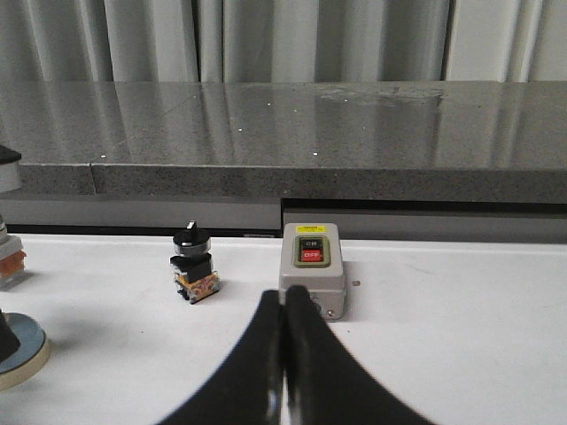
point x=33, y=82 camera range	43.5 in
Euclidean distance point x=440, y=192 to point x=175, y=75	31.9 in
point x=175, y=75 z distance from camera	43.2 in
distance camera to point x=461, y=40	38.2 in
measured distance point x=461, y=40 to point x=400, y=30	5.7 in
